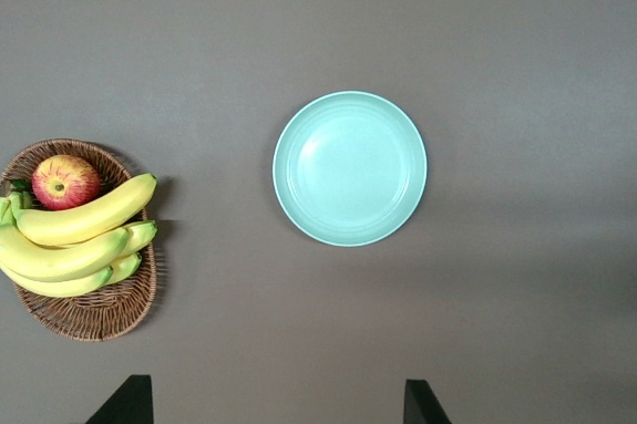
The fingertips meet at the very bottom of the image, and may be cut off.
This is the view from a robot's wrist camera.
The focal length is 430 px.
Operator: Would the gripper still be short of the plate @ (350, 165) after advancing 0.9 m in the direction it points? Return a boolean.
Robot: false
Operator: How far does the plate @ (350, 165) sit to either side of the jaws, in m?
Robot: right by 0.069
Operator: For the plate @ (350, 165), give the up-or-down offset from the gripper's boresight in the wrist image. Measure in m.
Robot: up by 0.127
